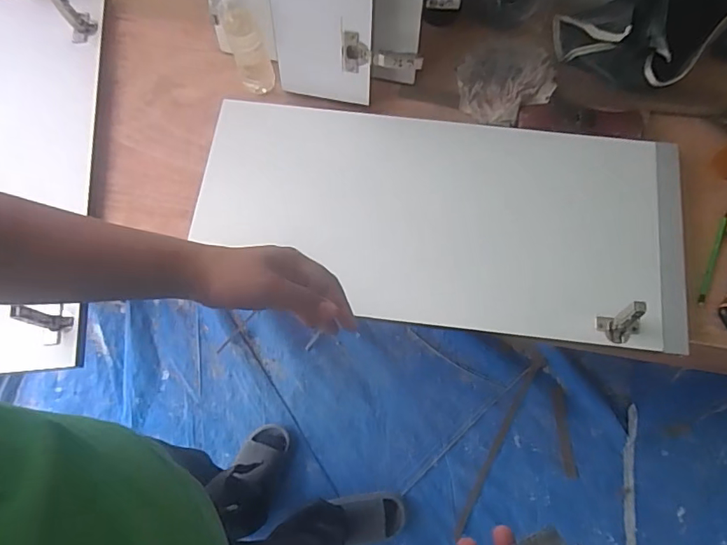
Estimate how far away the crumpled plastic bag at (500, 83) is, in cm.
82.5
